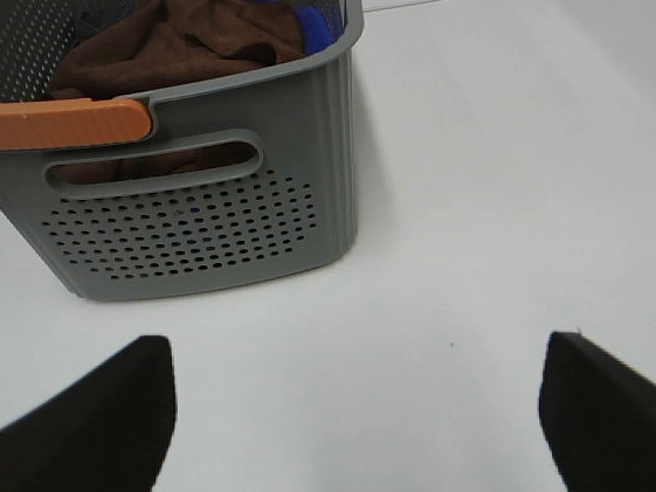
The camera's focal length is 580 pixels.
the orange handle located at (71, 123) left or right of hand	left
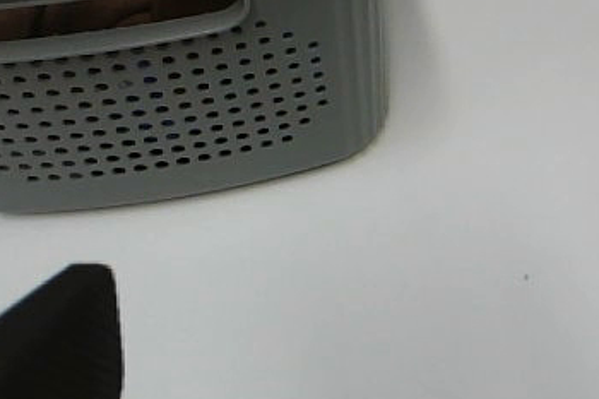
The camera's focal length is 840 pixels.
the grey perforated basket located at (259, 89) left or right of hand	left
